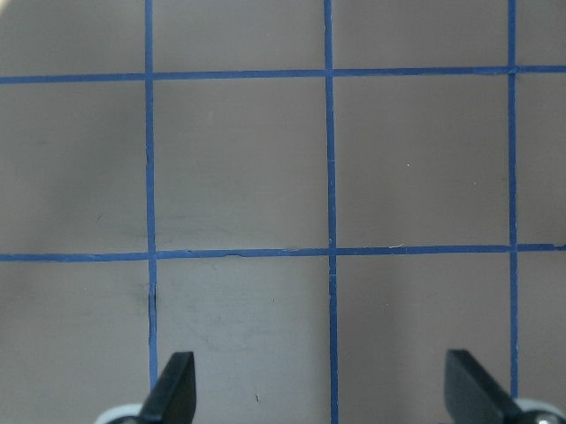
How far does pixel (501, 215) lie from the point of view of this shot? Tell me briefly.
Depth: 54 cm.

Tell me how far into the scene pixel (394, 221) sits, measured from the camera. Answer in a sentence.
Pixel (394, 221) sits about 54 cm away.

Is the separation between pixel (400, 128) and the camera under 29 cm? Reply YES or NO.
NO

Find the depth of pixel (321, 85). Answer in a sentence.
It's roughly 54 cm from the lens.

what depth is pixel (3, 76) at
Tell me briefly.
Around 55 cm.

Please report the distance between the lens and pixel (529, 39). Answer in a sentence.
It's roughly 54 cm from the lens.

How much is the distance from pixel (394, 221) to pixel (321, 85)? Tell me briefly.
Straight line: 21 cm.

